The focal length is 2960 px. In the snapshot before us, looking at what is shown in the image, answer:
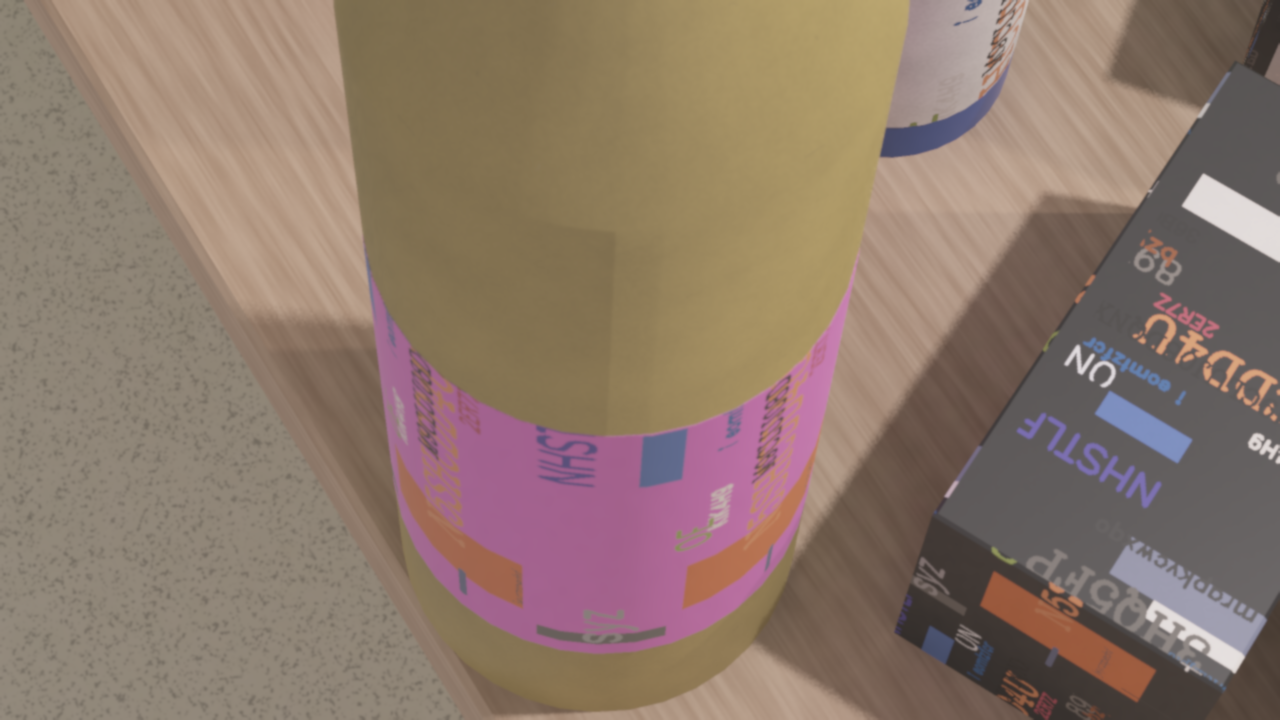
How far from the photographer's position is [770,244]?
0.451m

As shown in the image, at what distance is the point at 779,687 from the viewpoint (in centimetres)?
64.8

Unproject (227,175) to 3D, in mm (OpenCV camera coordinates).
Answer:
(-97, -43, 696)

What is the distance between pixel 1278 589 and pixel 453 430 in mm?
172

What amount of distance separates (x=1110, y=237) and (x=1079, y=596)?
0.139 m

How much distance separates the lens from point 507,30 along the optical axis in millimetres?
416

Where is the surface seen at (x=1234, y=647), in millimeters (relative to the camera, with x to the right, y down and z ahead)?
(116, 56, 578)

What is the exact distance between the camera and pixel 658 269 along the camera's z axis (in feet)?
1.460

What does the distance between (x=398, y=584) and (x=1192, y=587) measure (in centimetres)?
18.0

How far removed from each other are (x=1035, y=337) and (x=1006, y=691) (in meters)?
0.089

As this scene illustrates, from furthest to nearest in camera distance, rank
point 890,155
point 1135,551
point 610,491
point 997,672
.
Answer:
1. point 890,155
2. point 997,672
3. point 1135,551
4. point 610,491

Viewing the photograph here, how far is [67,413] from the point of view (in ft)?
4.828

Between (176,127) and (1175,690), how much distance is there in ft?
0.891

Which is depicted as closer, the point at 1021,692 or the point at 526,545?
the point at 526,545

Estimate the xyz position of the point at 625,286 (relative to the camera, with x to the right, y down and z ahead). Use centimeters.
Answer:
(-0.2, -1.1, 45.0)

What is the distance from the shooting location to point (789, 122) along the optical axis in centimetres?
43.0

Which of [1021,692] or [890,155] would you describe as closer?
[1021,692]

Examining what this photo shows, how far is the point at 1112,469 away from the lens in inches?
23.32

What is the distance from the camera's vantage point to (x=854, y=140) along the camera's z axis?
1.455ft

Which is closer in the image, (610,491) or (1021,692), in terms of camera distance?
(610,491)

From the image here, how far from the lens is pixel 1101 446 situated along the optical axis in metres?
0.594

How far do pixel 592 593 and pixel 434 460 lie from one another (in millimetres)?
47

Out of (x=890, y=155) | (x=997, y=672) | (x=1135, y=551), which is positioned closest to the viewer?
(x=1135, y=551)
